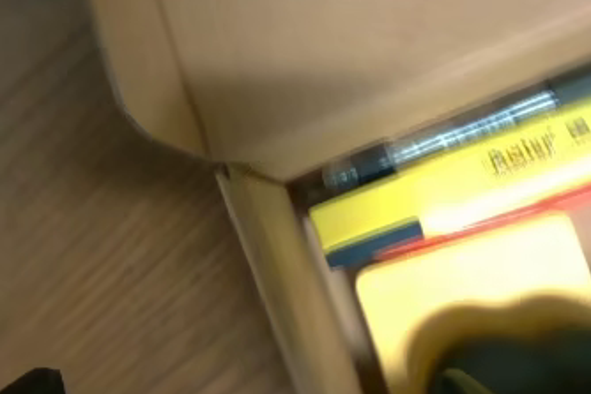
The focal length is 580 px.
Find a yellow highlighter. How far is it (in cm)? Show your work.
Position in the image: (503, 177)
Endpoints: (467, 147), (495, 220)
Apparent size = √((495 - 467)² + (220 - 147)²) = 78 px
Actual size ≈ 2.5 cm
Distance from the camera = focal length · actual size / apparent size = 580 · 2.5 / 78 = 18.6 cm
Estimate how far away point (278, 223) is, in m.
0.167
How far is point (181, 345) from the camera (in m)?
0.243
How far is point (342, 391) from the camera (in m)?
0.166
